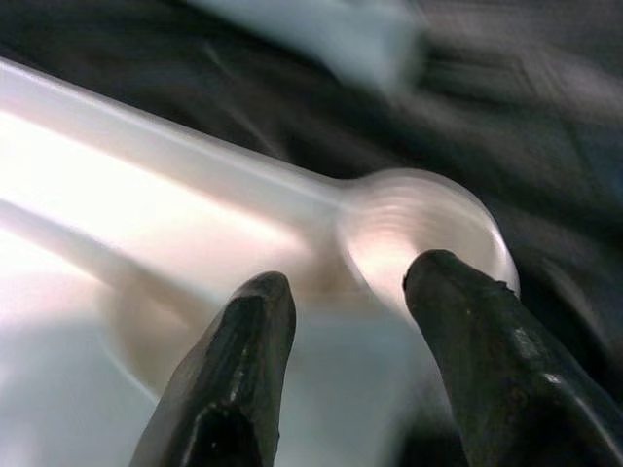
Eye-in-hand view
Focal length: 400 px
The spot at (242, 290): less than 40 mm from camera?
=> No.
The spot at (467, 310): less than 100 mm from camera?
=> Yes.
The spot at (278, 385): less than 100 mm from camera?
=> Yes.
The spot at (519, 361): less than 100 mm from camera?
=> Yes.
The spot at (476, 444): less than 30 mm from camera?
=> No.
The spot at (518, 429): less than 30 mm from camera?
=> No.
